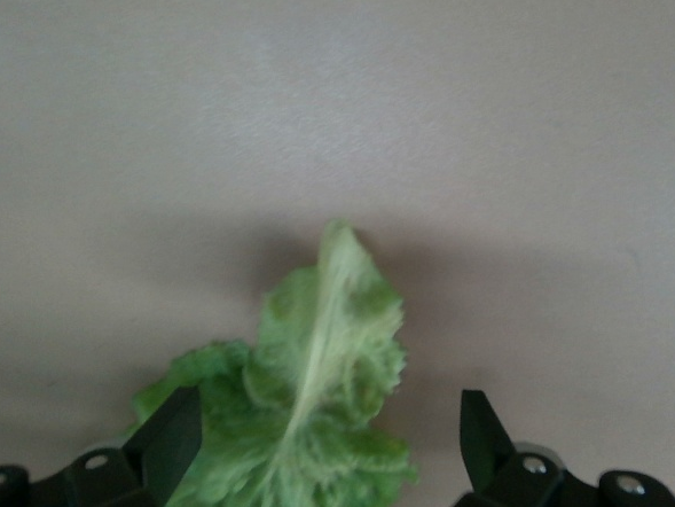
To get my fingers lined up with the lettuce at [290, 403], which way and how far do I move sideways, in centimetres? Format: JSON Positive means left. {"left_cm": 1.7}
